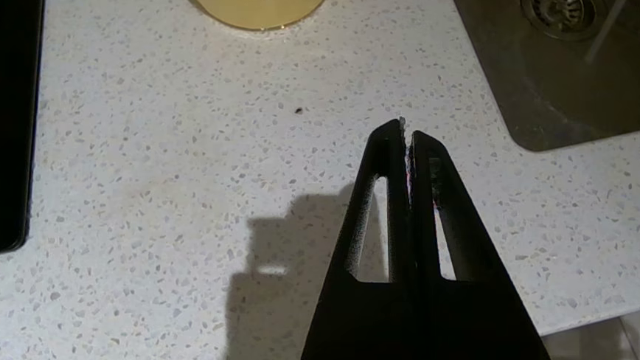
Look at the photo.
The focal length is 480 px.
From where the picture was taken, point x=177, y=4 is about 34 cm away.
In the real scene, point x=438, y=48 and point x=177, y=4 are separated by 19 cm, point to point.
distance from point x=25, y=23 to point x=487, y=35 is roughly 49 cm
The depth at point x=119, y=246 is 28 cm.
The z-distance from the camera to point x=273, y=269 is 26 cm.
For point x=487, y=35 versus point x=25, y=23, closer to the camera is point x=25, y=23.
The z-distance from the camera to point x=287, y=207 is 28 cm.
